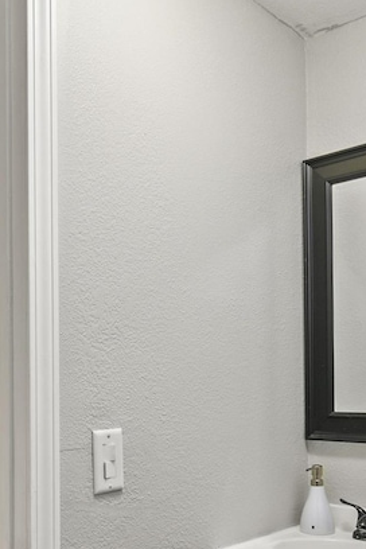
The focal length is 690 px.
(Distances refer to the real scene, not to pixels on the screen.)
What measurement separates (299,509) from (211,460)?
17.1 inches

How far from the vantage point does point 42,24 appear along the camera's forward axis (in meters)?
1.34

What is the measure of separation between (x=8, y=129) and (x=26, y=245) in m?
0.22

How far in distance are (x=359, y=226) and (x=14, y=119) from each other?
3.34 feet

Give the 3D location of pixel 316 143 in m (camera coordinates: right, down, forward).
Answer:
(0.38, -0.36, 2.09)

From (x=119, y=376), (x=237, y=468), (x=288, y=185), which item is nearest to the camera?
(x=119, y=376)

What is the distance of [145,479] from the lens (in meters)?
1.42

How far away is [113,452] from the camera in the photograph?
4.41 feet

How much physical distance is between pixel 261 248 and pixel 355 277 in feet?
0.94

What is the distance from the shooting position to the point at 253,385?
1.77m

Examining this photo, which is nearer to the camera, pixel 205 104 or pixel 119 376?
pixel 119 376

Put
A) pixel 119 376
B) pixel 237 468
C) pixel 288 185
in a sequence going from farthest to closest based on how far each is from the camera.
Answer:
pixel 288 185, pixel 237 468, pixel 119 376

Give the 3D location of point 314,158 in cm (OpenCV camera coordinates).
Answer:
(37, -31, 205)

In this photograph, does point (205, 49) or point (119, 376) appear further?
point (205, 49)

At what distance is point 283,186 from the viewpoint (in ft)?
6.50

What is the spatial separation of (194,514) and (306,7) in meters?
1.36

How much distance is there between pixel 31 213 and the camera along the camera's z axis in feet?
4.15

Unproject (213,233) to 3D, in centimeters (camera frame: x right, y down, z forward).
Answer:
(7, -9, 171)

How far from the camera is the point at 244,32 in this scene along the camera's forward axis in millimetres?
1907

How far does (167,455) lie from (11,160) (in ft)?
2.22

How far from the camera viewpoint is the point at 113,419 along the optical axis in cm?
137

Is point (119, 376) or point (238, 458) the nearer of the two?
point (119, 376)

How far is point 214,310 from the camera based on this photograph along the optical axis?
1.67 metres
